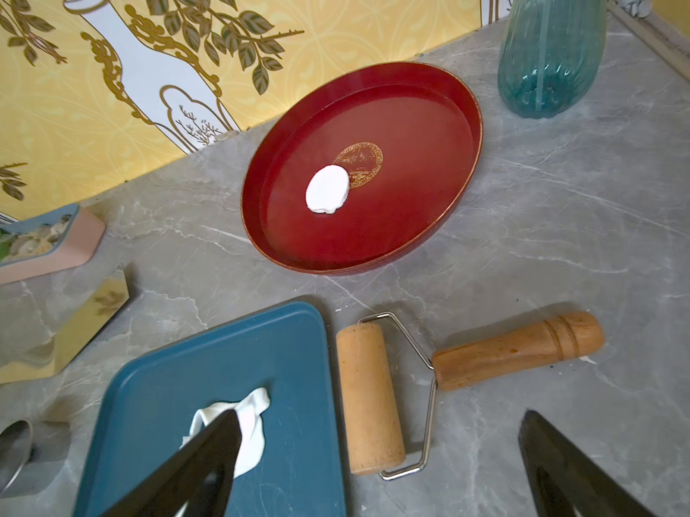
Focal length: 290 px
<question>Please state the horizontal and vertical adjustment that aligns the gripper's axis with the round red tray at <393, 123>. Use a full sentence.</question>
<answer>Move 21 mm to the right and 68 mm up to align with the round red tray at <393, 123>.</answer>
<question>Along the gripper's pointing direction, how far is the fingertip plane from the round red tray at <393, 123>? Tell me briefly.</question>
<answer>Roughly 355 mm.</answer>
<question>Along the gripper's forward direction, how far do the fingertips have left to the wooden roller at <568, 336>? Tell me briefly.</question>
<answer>Close to 93 mm.</answer>
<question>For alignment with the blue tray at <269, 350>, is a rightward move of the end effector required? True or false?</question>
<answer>false</answer>
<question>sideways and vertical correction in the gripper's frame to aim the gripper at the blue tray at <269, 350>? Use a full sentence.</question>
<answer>It's 107 mm to the left and 118 mm down in the gripper's frame.</answer>
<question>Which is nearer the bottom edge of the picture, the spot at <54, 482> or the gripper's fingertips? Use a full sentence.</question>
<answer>The spot at <54, 482> is closer to the bottom edge than the gripper's fingertips.</answer>
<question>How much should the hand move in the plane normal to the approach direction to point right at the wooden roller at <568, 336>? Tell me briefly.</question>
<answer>Go 130 mm to the right and 43 mm down.</answer>
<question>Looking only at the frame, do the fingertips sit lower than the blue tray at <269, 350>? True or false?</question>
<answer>True.</answer>
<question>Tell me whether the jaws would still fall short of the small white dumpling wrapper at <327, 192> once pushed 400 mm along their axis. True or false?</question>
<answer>false</answer>
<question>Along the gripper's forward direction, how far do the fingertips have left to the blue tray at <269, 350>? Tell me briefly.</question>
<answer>Around 160 mm to go.</answer>
